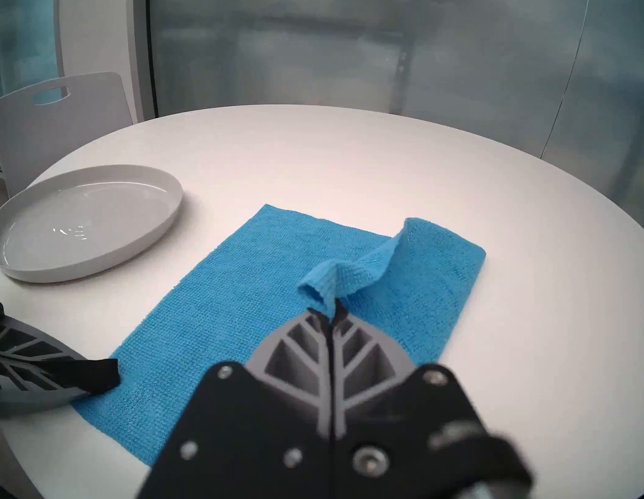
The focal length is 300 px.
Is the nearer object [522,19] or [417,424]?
[417,424]

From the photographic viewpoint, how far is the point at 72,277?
0.641ft

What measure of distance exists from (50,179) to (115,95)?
30.75 inches

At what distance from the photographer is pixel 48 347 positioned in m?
0.126

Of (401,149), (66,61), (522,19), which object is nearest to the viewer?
(401,149)

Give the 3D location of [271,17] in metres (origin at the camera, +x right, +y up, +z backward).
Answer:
(-0.158, 0.708, -0.816)

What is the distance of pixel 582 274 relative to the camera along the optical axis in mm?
262

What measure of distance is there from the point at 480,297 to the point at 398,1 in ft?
2.796

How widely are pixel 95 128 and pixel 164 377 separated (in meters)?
0.994

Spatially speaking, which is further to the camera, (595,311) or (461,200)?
(461,200)

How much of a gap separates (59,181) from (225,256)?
226 mm

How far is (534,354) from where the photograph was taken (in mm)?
186

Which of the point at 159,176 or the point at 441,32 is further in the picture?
the point at 441,32

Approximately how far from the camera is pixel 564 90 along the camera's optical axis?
669mm

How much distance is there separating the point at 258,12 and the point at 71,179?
2.769ft

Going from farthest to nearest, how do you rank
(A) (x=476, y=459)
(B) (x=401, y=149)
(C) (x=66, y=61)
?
(C) (x=66, y=61)
(B) (x=401, y=149)
(A) (x=476, y=459)

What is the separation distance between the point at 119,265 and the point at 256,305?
0.116 meters

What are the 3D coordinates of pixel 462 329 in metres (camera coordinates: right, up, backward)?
(0.097, -0.056, -0.201)

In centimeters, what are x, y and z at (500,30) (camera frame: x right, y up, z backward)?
(46.8, 57.0, -65.1)

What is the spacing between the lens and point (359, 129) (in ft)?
1.980

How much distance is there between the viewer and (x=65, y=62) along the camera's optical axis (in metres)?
1.018

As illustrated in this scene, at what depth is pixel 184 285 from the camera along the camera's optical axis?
0.210 metres

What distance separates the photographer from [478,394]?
0.163 metres
